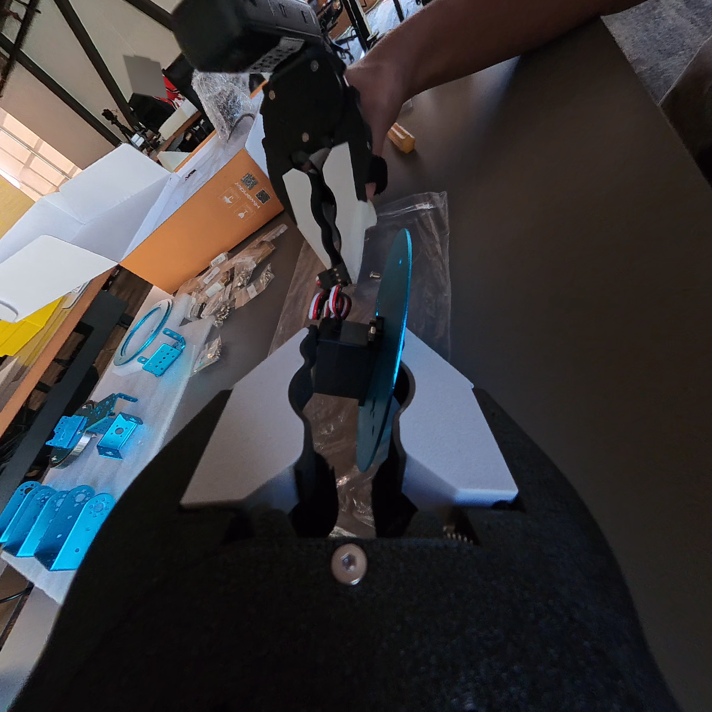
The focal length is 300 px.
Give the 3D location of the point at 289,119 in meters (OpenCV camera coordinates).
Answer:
(-0.051, -0.182, 0.229)

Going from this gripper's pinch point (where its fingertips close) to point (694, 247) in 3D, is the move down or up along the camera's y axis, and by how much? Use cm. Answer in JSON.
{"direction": "up", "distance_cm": 3.8}

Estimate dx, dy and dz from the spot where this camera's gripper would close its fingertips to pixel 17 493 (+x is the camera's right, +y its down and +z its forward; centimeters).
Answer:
(-45.4, 19.9, 24.8)

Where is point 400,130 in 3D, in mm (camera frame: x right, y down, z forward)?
(50, -250, 331)

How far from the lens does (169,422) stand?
1.080ft

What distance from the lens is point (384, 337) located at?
13.4 centimetres

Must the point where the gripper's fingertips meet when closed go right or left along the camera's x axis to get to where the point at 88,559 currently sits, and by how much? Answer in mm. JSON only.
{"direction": "left", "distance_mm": 48}

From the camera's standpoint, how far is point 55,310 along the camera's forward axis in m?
1.212

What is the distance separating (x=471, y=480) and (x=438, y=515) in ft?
0.035

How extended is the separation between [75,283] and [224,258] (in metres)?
0.276

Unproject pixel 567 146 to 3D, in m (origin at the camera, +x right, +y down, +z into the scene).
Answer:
(0.153, -0.151, 0.216)

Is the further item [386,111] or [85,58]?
[85,58]

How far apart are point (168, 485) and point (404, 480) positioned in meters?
0.053

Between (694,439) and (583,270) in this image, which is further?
(583,270)

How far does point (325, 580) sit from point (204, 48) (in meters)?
0.240

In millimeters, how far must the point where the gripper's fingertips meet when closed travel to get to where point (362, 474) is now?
91

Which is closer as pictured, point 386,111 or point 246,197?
point 386,111

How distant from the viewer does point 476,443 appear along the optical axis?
0.076 metres

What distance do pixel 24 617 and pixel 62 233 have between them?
0.768 meters

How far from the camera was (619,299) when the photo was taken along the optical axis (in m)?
0.153

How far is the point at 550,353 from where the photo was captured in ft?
0.518

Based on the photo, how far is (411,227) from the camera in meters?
0.266

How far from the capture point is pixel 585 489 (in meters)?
0.125

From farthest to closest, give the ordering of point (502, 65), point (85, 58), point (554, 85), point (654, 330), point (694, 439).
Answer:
point (85, 58), point (502, 65), point (554, 85), point (654, 330), point (694, 439)

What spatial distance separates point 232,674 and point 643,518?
146mm

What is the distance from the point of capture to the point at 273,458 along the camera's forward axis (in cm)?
7.2

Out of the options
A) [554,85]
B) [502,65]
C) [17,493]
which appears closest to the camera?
[554,85]
